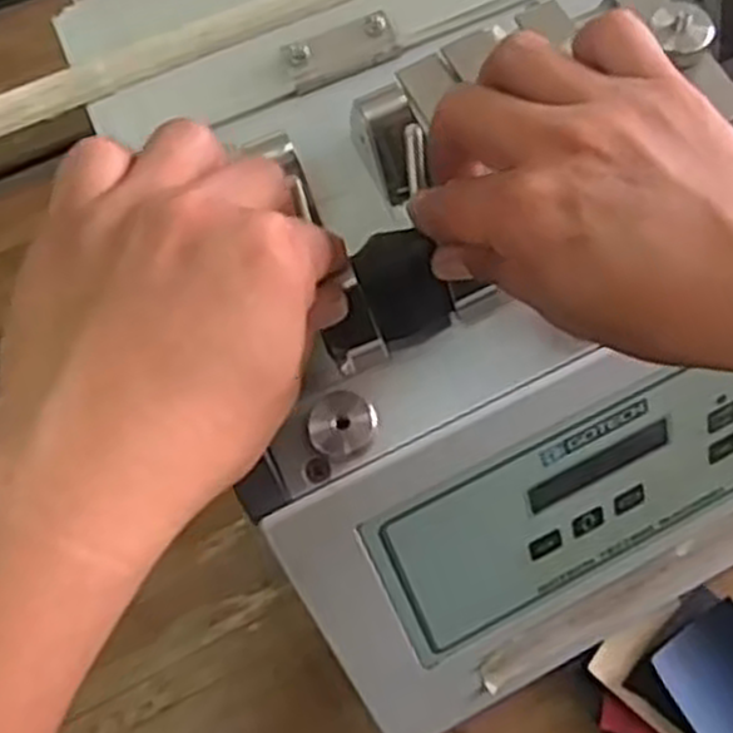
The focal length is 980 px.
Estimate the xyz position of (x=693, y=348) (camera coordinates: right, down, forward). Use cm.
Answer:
(9.5, -0.5, 27.6)

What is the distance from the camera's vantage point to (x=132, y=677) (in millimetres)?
608

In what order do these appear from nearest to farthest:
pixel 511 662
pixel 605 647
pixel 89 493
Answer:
pixel 89 493 < pixel 511 662 < pixel 605 647

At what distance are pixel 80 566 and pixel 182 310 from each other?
0.063 metres

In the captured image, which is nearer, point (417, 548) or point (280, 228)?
point (280, 228)

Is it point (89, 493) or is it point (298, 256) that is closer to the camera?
point (89, 493)

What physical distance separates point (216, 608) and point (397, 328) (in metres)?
0.311

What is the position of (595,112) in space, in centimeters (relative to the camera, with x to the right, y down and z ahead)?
(6.7, -7.4, 27.2)

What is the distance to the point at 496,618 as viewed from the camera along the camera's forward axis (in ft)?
1.546

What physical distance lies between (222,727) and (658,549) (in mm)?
259

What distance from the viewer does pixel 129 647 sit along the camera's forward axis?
615 millimetres

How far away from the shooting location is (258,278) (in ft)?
0.854

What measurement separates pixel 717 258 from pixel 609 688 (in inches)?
14.57

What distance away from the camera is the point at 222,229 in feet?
0.854

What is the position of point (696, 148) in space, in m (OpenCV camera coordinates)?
(0.096, -0.063, 0.270)

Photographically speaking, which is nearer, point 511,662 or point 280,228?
point 280,228

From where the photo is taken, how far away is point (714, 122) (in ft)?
0.907

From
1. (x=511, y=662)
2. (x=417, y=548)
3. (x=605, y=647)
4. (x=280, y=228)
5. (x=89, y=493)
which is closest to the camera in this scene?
(x=89, y=493)

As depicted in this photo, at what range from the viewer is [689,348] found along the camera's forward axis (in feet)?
0.908

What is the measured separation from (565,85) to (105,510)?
169mm

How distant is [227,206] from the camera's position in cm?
26.4

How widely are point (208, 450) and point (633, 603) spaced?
337mm

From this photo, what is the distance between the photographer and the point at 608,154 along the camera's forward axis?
0.266 meters
